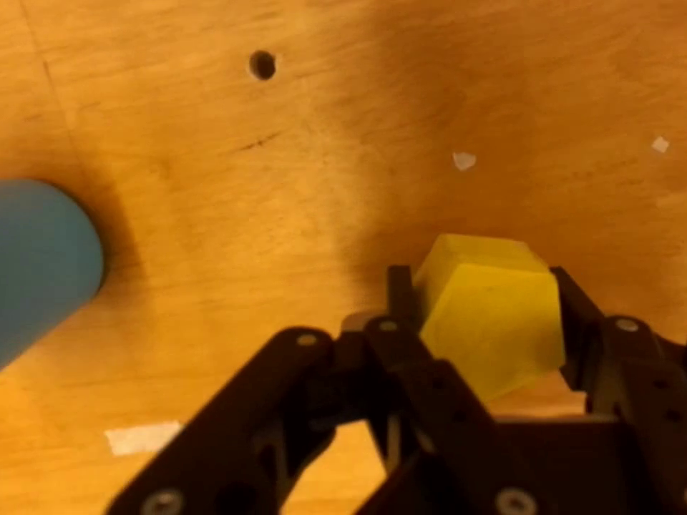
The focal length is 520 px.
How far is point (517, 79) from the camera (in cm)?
17.0
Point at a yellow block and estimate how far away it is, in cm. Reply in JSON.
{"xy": [486, 285], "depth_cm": 13.9}
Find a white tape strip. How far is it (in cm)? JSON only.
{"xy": [143, 438], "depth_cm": 23.1}
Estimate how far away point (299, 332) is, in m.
0.118
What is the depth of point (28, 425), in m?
0.237
